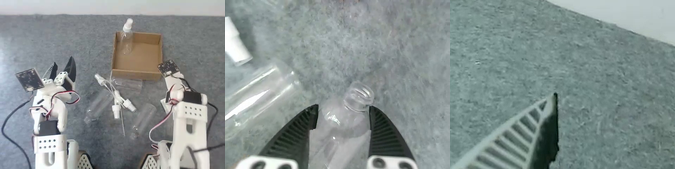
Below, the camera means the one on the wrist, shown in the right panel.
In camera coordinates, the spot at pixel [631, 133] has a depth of 34.9 centimeters.
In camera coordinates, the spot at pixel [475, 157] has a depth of 9.6 centimeters.
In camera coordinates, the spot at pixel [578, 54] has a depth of 41.3 centimeters.
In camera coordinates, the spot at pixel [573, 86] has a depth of 37.4 centimeters.
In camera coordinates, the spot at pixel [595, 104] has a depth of 36.4 centimeters.
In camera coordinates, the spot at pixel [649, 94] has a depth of 39.6 centimeters.
